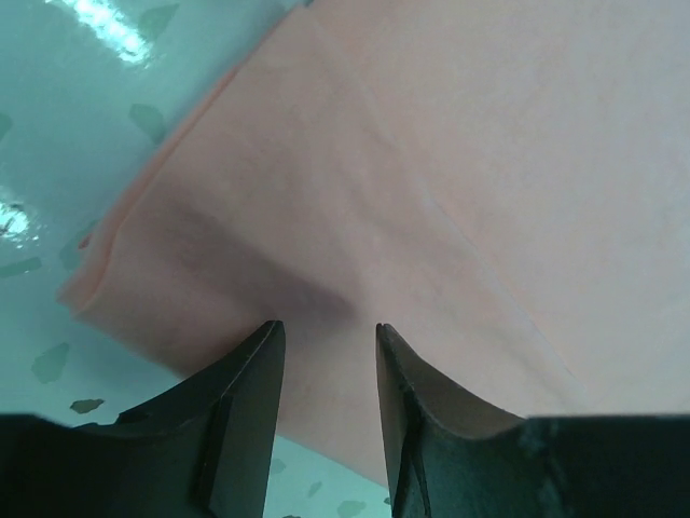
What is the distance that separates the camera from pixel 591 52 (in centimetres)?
18.0

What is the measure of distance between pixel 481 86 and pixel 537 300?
11.0cm

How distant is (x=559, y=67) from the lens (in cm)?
17.5

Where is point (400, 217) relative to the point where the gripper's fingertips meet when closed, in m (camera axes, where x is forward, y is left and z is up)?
(0.015, -0.027, 0.042)

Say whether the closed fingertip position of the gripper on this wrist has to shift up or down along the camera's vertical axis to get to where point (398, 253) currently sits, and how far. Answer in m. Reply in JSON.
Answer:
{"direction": "up", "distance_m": 0.028}

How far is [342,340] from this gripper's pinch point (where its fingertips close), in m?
0.022

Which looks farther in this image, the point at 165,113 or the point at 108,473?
the point at 165,113

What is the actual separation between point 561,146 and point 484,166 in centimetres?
4.4

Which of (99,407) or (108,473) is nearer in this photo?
(108,473)

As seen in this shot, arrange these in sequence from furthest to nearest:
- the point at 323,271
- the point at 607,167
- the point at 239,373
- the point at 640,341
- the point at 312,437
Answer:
the point at 640,341, the point at 607,167, the point at 312,437, the point at 323,271, the point at 239,373

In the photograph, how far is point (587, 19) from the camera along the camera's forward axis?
0.174 metres

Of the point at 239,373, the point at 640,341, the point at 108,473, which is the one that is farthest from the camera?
the point at 640,341

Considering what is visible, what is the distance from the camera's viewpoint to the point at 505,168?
17.9 cm

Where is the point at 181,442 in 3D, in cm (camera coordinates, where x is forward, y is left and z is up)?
(5.6, 2.3, -2.4)

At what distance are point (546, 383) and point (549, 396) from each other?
1.2 cm

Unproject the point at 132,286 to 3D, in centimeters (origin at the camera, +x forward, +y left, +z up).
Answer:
(12.9, 6.8, -0.7)

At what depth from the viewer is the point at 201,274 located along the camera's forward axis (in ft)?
0.449

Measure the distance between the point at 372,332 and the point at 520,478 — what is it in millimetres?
139

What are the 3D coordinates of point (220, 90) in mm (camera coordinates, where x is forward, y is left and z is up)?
(124, 39, 51)

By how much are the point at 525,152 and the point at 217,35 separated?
0.429ft

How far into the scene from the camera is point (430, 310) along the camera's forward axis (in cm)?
18.4

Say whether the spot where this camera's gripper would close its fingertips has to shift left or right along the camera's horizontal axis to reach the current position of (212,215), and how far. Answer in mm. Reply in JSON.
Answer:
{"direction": "left", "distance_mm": 36}

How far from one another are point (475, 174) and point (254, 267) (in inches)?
3.81

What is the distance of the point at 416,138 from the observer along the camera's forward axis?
6.15 inches

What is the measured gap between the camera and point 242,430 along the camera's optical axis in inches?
3.38

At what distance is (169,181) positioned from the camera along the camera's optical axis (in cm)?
12.5

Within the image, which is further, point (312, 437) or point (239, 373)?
point (312, 437)
